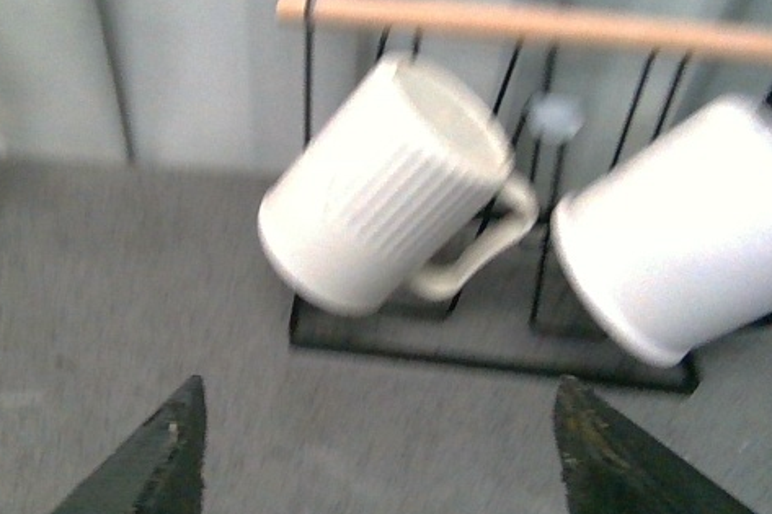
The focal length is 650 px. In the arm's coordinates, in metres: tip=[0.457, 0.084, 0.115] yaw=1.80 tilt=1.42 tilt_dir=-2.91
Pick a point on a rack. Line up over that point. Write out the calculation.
Rack: at (516, 319)
Going straight down, the gripper lands: below the picture
Gap right in the picture ≈ 0.103 m
Gap up in the picture ≈ 0.207 m
Picture right, in the arm's axes = (cos(yaw), sin(yaw)) = (cos(1.80), sin(1.80)) = (-0.227, 0.974)
Picture up, in the arm's axes = (-sin(yaw), cos(yaw)) = (-0.974, -0.227)
Move = gap right * picture right + gap up * picture up = 0.103 * (-0.227, 0.974) + 0.207 * (-0.974, -0.227) = (-0.225, 0.053) m
New position = tip + move = (0.457, 0.084) + (-0.225, 0.053) = (0.232, 0.137) m
Distance to move = sqrt((-0.225)^2 + 0.053^2) = 0.231 m
Lined up already (within 0.02 m)? 0.231 >= 0.02, so no
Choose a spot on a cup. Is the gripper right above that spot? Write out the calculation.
Cup: at (415, 152)
Going straight down, the gripper lands: below the picture
Gap right in the picture ≈ 0.028 m
Gap up in the picture ≈ 0.157 m
Picture right, in the arm's axes = (cos(yaw), sin(yaw)) = (cos(1.80), sin(1.80)) = (-0.227, 0.974)
Picture up, in the arm's axes = (-sin(yaw), cos(yaw)) = (-0.974, -0.227)
Move = gap right * picture right + gap up * picture up = 0.028 * (-0.227, 0.974) + 0.157 * (-0.974, -0.227) = (-0.159, -0.008) m
New position = tip + move = (0.457, 0.084) + (-0.159, -0.008) = (0.298, 0.076) m
Distance to move = sqrt((-0.159)^2 + (-0.008)^2) = 0.159 m
Lined up (within 0.02 m)? 0.159 >= 0.02, so no
